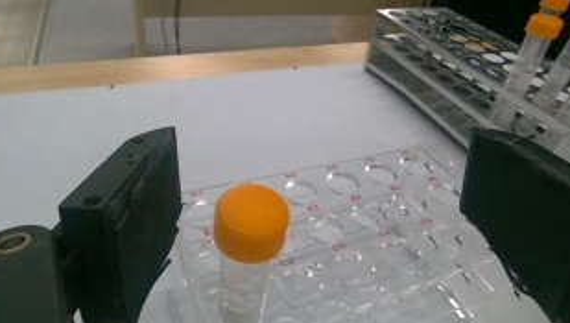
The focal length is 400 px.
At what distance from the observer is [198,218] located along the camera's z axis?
0.172 meters

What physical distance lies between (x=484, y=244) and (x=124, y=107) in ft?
0.991

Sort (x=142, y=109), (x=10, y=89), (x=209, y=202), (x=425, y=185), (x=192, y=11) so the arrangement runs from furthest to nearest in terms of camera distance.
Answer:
(x=192, y=11), (x=10, y=89), (x=142, y=109), (x=425, y=185), (x=209, y=202)

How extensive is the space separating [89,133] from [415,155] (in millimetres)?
249

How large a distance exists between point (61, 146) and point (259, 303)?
24.4cm

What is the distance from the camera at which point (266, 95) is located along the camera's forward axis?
0.403 meters

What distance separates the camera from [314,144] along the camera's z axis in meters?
0.345

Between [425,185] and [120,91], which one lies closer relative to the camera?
[425,185]

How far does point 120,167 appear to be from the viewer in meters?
0.077

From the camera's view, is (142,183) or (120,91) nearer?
(142,183)

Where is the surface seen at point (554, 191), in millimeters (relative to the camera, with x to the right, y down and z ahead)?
(53, 6, 79)

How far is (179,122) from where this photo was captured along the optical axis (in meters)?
0.345

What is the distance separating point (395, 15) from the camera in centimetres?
42.7

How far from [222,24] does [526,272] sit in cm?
252.0

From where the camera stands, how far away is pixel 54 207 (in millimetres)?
255

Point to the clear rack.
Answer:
(368, 264)

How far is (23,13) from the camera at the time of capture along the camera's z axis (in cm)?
223.1

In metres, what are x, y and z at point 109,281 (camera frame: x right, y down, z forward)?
(-0.030, 0.020, 0.068)

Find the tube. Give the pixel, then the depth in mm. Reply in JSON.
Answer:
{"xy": [248, 275], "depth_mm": 115}
